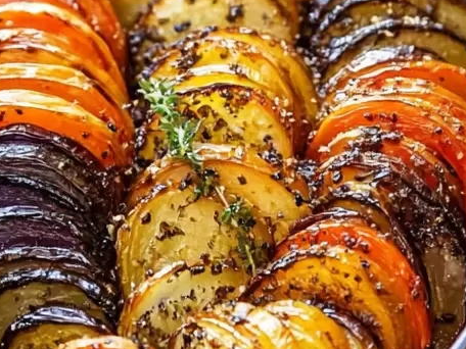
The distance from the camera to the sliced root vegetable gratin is 0.573 meters.
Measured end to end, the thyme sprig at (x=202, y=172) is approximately 0.059 meters.
